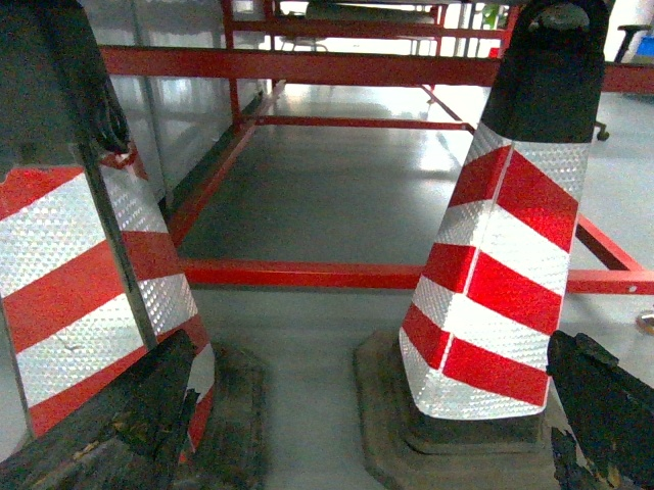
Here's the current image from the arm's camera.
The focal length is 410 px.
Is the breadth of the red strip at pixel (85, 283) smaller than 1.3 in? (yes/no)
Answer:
no
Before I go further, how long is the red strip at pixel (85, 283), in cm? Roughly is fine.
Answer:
12 cm
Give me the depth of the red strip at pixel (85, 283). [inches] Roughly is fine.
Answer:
15 in
